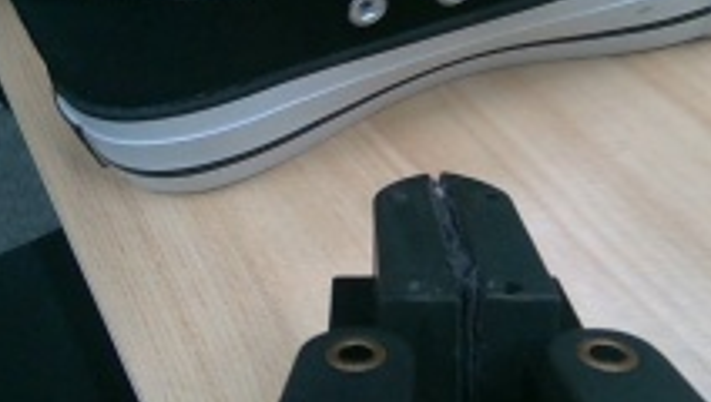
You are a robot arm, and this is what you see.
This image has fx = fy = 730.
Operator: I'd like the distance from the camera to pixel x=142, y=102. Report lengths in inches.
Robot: roughly 7.3 inches
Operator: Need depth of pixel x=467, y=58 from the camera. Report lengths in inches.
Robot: roughly 7.8 inches
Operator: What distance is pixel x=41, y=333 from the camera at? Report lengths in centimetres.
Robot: roughly 28.5 centimetres
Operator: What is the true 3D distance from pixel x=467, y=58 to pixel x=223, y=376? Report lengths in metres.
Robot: roughly 0.104 metres
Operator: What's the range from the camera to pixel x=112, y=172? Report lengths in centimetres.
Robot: roughly 21.4 centimetres
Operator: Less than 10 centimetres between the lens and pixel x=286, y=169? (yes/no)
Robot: no
